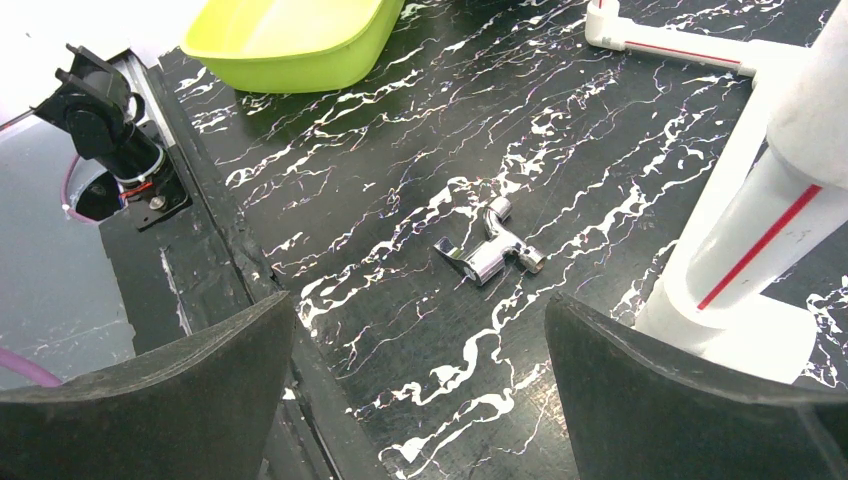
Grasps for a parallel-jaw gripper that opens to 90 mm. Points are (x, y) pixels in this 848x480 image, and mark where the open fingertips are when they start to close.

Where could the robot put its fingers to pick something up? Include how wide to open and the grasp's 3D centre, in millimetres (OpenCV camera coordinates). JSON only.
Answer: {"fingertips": [[471, 228], [510, 276]], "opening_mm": 63, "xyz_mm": [60, 7, 398]}

